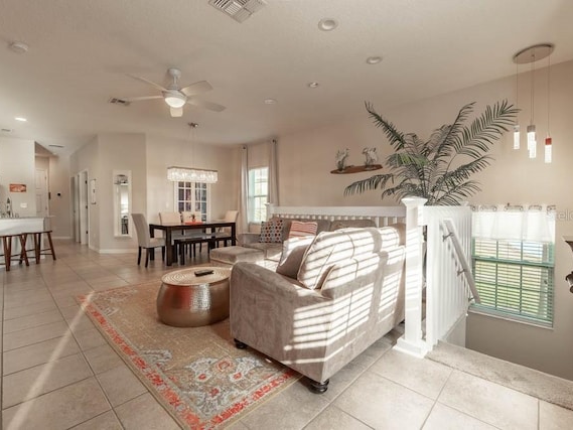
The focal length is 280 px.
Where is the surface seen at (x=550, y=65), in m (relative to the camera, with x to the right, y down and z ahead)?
(3.10, -1.75, 3.25)

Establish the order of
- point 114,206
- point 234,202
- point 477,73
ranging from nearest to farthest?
point 477,73 < point 114,206 < point 234,202

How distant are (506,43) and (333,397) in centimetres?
364

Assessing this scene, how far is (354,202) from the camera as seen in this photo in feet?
17.1

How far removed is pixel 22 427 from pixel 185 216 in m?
5.18

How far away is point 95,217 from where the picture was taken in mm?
6799

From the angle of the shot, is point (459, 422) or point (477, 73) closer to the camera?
point (459, 422)

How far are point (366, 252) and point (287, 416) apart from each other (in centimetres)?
107

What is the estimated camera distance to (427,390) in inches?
66.0

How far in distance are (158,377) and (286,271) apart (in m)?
1.08

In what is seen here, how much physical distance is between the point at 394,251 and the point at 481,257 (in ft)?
7.76

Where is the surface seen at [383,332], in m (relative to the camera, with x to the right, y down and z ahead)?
(0.75, 0.92, 2.16)

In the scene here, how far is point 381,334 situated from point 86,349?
7.50ft

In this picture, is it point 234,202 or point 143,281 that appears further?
point 234,202

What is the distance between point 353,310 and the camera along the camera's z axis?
5.72 feet

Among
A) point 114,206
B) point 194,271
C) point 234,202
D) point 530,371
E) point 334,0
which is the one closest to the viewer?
point 530,371

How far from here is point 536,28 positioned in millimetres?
2600

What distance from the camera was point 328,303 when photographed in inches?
61.5

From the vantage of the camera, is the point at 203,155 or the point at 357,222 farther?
the point at 203,155

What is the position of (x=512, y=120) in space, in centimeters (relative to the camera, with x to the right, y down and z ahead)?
(282, -118, 346)

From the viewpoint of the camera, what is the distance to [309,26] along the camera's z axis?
2.55 metres

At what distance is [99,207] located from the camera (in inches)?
254

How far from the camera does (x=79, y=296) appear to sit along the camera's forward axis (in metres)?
3.35
